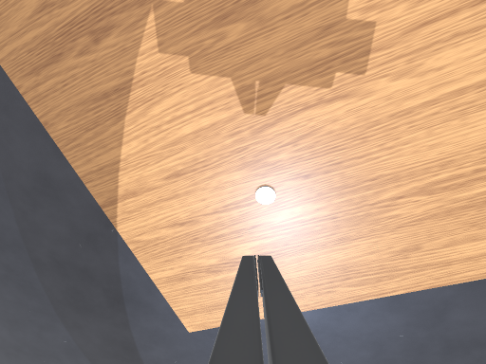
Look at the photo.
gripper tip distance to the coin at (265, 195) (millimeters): 93
